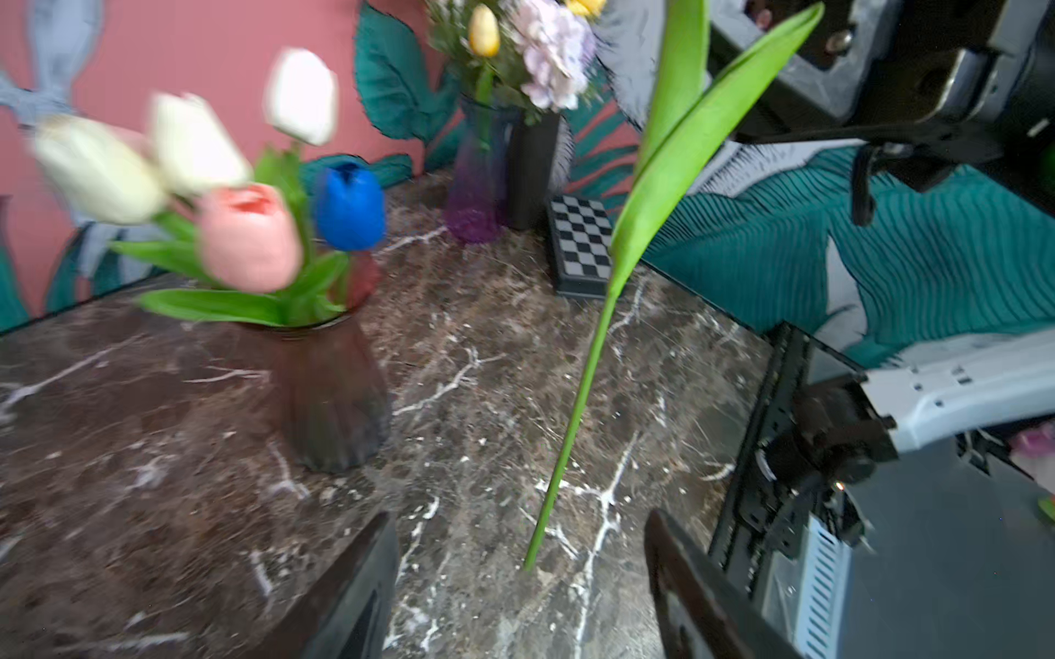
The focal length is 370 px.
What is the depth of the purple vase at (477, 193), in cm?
56.2
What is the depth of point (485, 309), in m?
0.563
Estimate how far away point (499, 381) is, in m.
0.486
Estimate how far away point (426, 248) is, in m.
0.622
